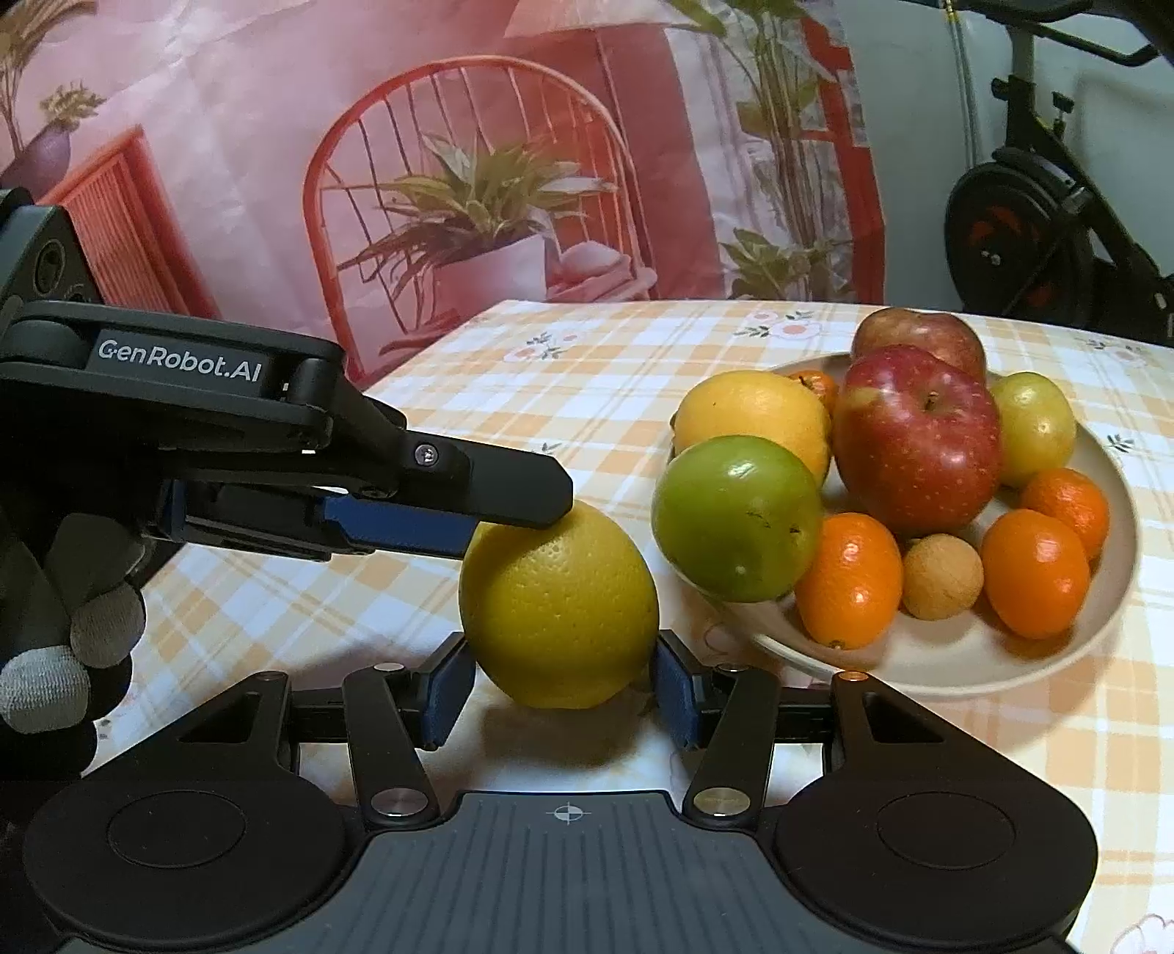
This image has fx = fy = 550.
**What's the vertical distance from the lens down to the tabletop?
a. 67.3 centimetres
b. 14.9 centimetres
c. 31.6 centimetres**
b

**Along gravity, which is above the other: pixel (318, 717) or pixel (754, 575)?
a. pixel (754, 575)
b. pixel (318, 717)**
b

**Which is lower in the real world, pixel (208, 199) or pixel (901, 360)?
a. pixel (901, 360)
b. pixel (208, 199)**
a

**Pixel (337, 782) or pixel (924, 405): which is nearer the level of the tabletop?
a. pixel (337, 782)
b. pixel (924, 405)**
a

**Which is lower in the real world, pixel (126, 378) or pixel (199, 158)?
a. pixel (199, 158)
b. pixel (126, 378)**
b

